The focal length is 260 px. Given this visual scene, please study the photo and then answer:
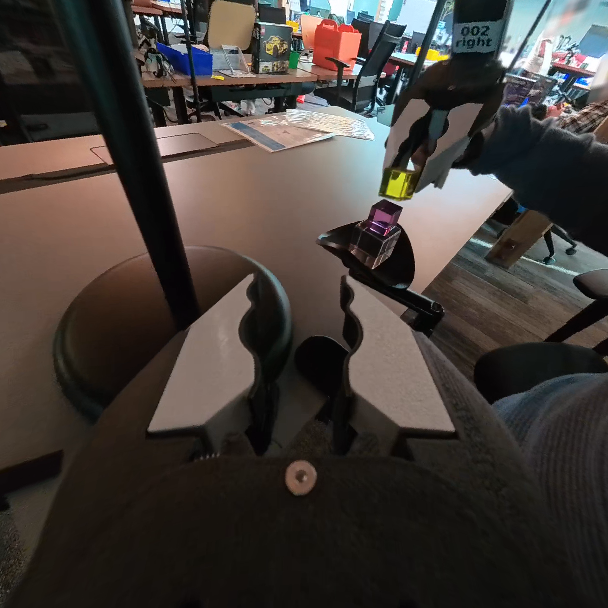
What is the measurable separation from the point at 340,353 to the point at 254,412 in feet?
0.793

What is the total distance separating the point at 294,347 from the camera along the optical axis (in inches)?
12.11

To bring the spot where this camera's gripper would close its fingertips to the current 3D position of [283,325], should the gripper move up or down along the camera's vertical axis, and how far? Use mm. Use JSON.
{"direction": "down", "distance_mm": 39}

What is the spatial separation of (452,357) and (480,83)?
1366mm

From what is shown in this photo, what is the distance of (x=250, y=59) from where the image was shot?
1.935 m

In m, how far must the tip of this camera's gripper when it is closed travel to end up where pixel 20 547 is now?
0.269

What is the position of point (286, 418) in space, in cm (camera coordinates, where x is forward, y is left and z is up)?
(25.4, 1.8, -11.4)

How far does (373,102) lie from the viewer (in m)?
2.672

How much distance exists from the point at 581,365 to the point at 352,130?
3.264 ft

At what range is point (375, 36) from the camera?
10.156 feet

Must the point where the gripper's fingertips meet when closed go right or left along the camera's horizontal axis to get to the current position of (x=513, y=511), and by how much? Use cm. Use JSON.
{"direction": "right", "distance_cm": 4.0}

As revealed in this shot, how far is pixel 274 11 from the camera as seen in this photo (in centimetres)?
268.6

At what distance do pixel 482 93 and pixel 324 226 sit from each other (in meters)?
0.278

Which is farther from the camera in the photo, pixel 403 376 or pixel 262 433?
pixel 262 433

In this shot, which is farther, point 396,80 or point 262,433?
point 396,80

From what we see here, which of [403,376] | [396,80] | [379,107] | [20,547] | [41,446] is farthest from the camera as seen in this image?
[396,80]

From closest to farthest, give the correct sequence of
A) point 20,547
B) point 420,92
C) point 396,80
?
point 20,547 < point 420,92 < point 396,80

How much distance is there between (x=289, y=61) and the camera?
2183 millimetres

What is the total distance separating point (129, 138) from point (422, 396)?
19.6 centimetres

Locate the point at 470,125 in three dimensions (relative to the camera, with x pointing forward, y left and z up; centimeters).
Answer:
(23.3, -15.2, 16.3)

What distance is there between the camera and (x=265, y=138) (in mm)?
718

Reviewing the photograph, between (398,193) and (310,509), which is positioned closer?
(310,509)

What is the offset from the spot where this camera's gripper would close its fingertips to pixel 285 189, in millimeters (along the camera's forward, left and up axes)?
(398, 39, 232)

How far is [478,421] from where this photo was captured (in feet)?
0.212

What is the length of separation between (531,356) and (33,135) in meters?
1.916

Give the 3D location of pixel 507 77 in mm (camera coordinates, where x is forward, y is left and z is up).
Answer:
(1982, -1584, 1763)

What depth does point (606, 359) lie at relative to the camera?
1.312 meters
